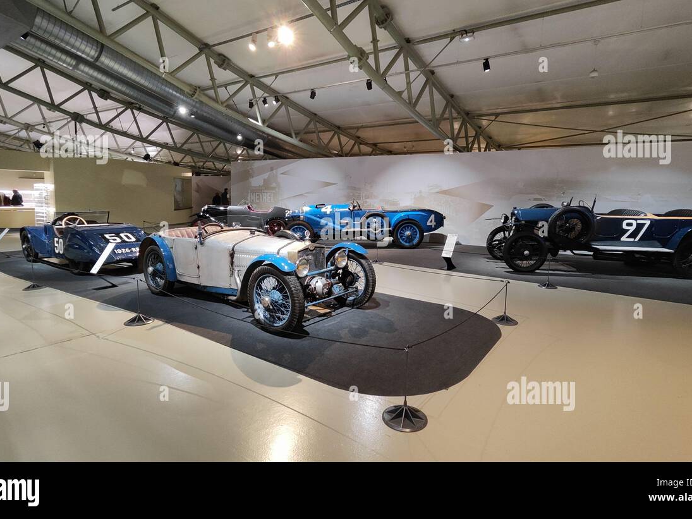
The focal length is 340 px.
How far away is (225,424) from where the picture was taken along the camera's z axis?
2.40 meters

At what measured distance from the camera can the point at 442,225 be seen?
11.0 meters

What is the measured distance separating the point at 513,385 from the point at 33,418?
368 cm

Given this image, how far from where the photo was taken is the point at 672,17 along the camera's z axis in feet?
18.9

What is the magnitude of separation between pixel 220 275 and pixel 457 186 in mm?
9134

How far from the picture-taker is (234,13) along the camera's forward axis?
6700 millimetres

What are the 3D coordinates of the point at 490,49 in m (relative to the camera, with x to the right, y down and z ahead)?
(3.11, -4.51, 7.30)

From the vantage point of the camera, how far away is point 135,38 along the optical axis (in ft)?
26.3

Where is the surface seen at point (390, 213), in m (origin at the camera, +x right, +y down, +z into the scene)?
(1.41, -1.42, 10.67)

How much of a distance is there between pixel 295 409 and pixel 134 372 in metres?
1.62

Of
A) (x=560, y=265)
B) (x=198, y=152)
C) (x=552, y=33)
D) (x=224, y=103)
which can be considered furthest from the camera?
(x=198, y=152)

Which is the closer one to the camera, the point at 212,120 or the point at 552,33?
the point at 552,33

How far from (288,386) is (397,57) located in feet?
23.4

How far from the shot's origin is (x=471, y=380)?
300cm

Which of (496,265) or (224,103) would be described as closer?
(496,265)

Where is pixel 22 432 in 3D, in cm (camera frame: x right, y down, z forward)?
(-214, 114, 233)

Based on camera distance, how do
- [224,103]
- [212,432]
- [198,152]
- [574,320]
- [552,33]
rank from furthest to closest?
1. [198,152]
2. [224,103]
3. [552,33]
4. [574,320]
5. [212,432]

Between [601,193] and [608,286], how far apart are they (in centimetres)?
464

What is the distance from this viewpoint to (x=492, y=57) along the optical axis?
763cm

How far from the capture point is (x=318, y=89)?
34.1 feet

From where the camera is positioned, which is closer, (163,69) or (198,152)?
(163,69)

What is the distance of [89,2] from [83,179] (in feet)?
33.6

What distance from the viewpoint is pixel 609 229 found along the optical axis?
23.1ft
